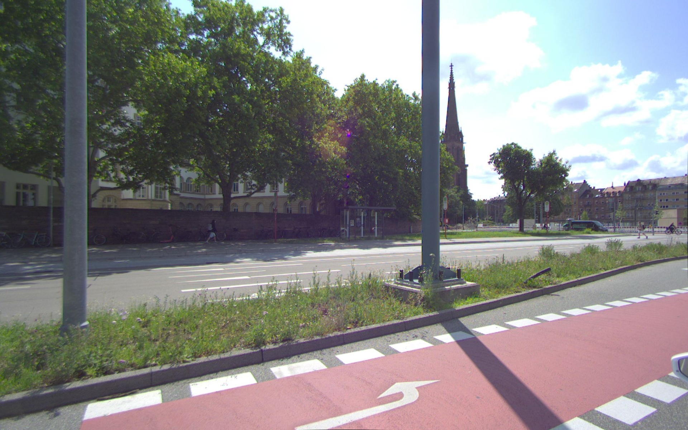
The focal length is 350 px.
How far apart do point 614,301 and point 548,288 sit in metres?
1.14

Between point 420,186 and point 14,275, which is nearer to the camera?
point 420,186

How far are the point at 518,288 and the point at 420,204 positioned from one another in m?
2.56

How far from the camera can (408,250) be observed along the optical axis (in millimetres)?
19539

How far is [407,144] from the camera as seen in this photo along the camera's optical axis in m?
37.7

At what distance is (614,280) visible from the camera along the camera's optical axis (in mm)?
8748

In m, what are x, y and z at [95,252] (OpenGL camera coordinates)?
(-11.63, -1.53, -16.37)

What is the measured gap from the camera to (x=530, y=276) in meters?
8.17

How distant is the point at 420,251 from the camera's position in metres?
6.39

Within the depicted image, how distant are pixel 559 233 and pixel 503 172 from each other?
11.1 metres

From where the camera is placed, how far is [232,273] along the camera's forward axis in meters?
10.5

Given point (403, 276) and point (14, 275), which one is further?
point (14, 275)

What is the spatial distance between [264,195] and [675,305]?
60.4m

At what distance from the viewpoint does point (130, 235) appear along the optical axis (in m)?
22.9

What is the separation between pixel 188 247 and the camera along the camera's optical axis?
19.1 metres

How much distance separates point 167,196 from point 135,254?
136 feet

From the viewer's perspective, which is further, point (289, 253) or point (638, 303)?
point (289, 253)

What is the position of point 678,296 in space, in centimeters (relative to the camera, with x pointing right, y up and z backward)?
(656, -149, -698)

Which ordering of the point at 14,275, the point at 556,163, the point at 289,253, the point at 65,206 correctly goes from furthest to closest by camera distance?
the point at 556,163, the point at 289,253, the point at 14,275, the point at 65,206

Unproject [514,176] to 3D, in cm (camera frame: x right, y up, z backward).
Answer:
(2073, 493, -4354)

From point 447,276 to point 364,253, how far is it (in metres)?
11.5

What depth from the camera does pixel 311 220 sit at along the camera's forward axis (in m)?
35.2

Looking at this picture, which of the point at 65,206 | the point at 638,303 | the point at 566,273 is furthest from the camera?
the point at 566,273
